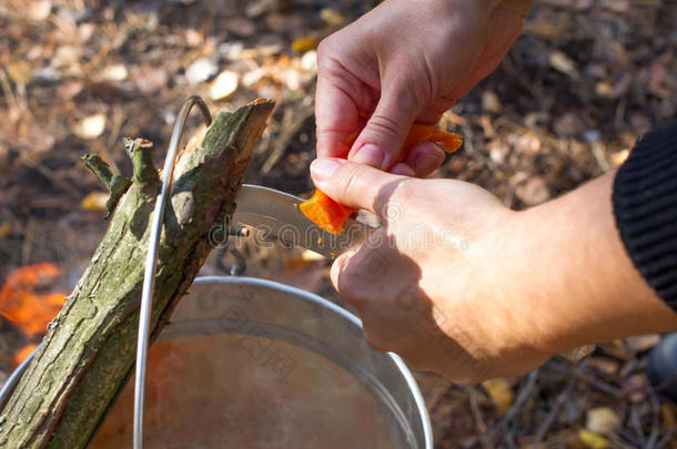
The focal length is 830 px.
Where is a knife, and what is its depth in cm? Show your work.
Location: (310, 234)
Edges: (240, 197), (593, 347)
Apparent size = sqrt((593 - 240)**2 + (347 - 197)**2) = 384 px
Actual size ~ 21.9 cm
Distance = focal length * actual size / apparent size = 830 * 21.9 / 384 = 47.3 cm
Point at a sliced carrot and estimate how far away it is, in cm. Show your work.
Location: (341, 212)
Edges: (311, 220), (445, 131)
Apparent size = sqrt((445 - 311)**2 + (220 - 131)**2) = 161 px
Actual size ~ 9.0 cm
Distance = focal length * actual size / apparent size = 830 * 9.0 / 161 = 46.4 cm
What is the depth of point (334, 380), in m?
0.554
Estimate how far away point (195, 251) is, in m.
0.427
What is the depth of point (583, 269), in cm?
37.8
